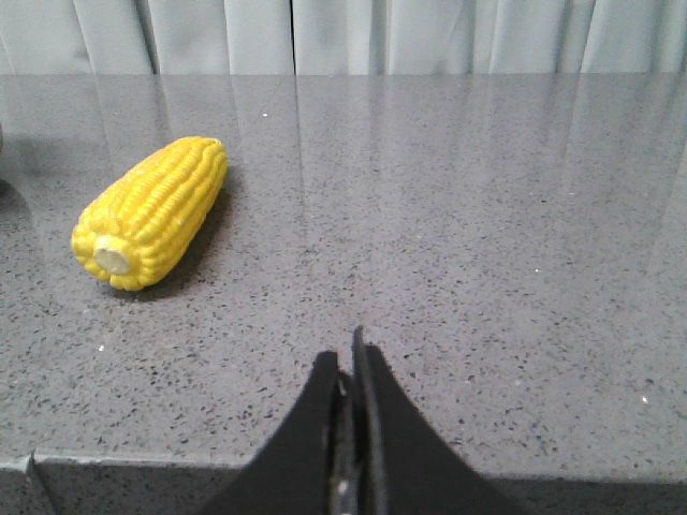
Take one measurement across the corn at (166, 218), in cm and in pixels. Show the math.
True span ≈ 5.1 cm
Endpoints: (124, 176), (190, 242)
Span in pixels = √((190 − 124)² + (242 − 176)²) = 93 px
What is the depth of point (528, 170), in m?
0.43
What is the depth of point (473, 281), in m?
0.28
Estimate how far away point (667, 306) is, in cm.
26.4
